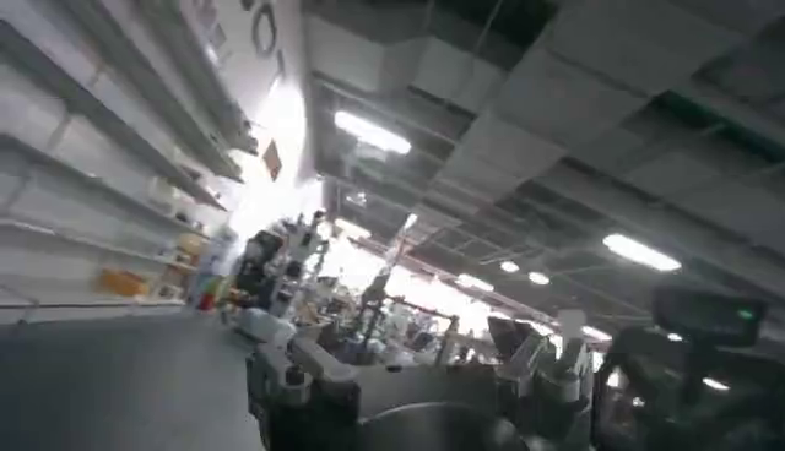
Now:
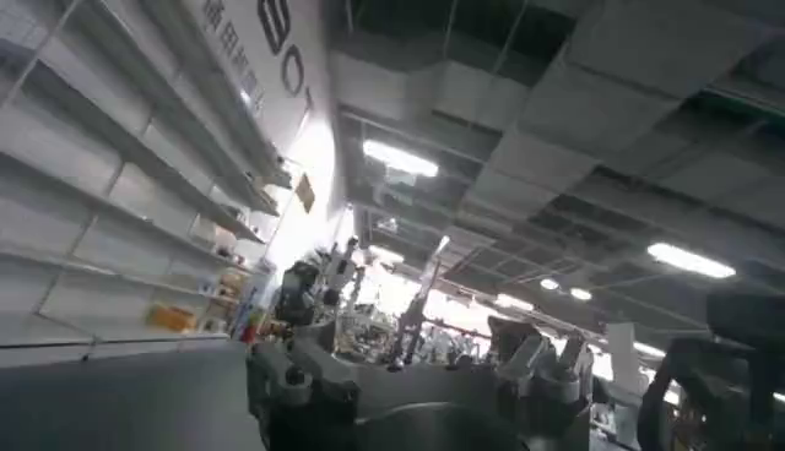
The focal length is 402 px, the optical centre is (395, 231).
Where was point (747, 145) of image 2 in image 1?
[703, 147]
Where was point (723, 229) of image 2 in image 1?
[673, 226]
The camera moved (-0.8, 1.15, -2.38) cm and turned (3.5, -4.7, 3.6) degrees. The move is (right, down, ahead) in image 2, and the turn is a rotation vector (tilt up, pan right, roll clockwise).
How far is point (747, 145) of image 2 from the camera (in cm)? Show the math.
Match in image 1: (703, 147)
Lens distortion: small
Corrected for the turn = (703, 147) rotated by (-3.5, 4.7, -3.6) degrees = (749, 146)
Disparity in x = 749 - 747 = 2 px, too small to triangulate
Depth by eye ~ 321.4 cm
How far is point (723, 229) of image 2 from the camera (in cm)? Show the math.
Match in image 1: (673, 226)
Lens distortion: small
Corrected for the turn = (673, 226) rotated by (-3.5, 4.7, -3.6) degrees = (725, 231)
Disparity in x = 725 - 723 = 2 px, too small to triangulate
Depth by eye ~ 412.7 cm
